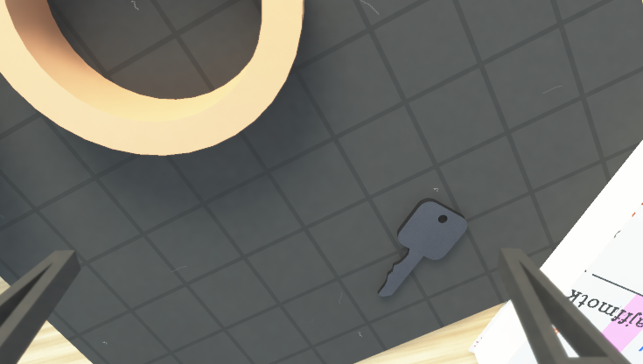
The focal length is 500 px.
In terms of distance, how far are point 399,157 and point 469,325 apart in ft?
0.333

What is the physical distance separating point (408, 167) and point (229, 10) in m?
0.091

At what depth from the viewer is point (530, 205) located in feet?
0.699

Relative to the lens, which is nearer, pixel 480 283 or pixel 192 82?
pixel 192 82

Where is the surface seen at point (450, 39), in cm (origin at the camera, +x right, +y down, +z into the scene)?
(4.7, -5.2, 18.1)

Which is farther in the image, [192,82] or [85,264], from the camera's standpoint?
[85,264]

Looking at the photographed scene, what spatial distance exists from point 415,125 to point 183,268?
11.9 cm

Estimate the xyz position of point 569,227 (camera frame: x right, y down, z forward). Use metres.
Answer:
(0.110, 0.020, 0.218)

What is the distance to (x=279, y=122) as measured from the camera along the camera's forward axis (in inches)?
7.71

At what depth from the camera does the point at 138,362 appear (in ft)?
0.830

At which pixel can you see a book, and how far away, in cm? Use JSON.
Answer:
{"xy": [636, 259], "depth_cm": 19.7}

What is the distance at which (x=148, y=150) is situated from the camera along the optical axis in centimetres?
17.5

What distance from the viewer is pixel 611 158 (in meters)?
0.203

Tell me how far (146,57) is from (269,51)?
0.174ft

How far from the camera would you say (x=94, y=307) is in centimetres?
23.7

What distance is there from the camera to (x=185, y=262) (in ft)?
0.740

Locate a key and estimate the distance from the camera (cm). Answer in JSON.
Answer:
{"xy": [424, 239], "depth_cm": 21.7}

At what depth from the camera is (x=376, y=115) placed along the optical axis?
19.5 centimetres
